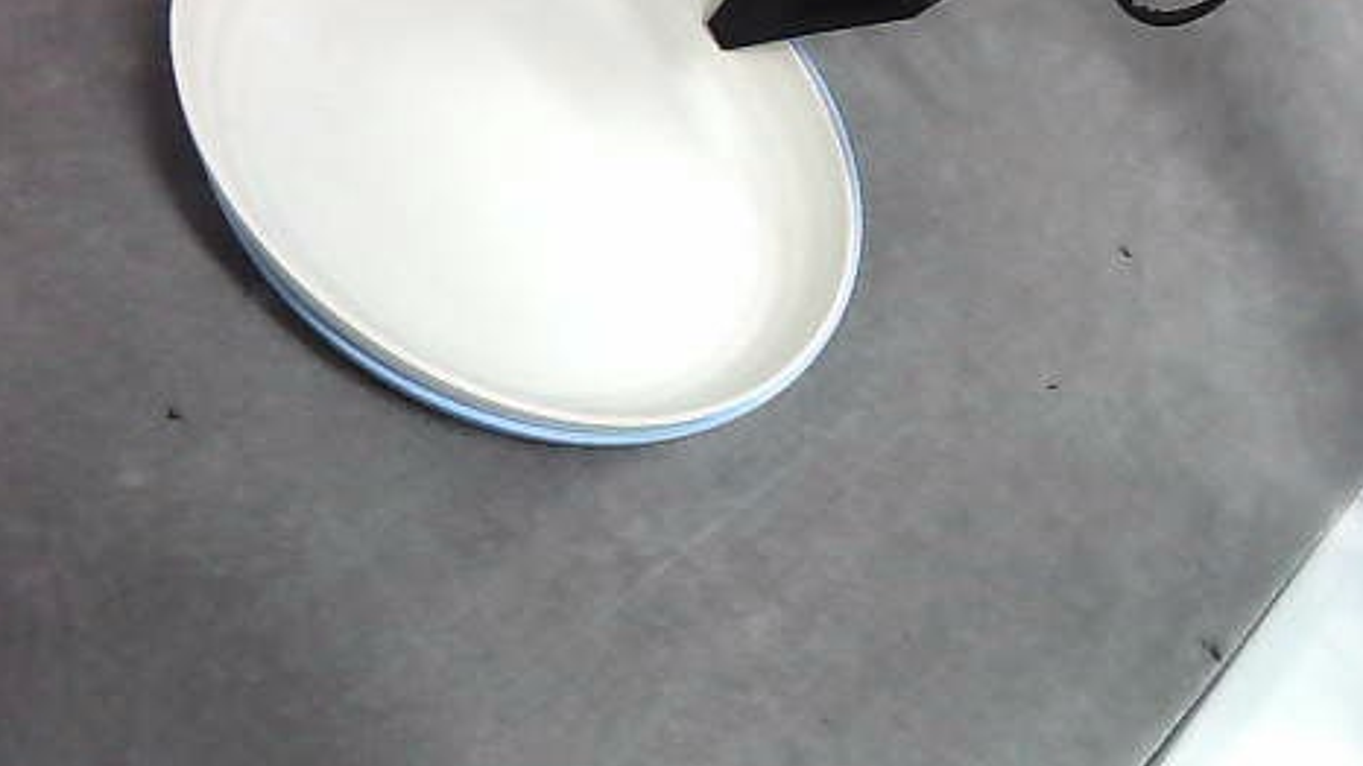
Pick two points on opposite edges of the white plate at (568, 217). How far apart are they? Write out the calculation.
Physical span ≈ 19.8 cm
Edge pixels: (200, 147), (846, 147)
Span in the image = 846 - 200 = 646 px
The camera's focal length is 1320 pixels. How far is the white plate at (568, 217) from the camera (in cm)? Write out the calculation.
Depth = focal length × physical span / span in the image = 1320 × 19.8 / 646 = 40.5 cm
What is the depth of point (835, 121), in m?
0.441
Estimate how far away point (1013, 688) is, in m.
0.414
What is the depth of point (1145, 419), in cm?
48.3
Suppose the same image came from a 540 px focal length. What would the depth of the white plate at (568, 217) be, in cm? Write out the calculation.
Depth = focal length × physical span / span in the image = 540 × 19.8 / 646 = 16.6 cm
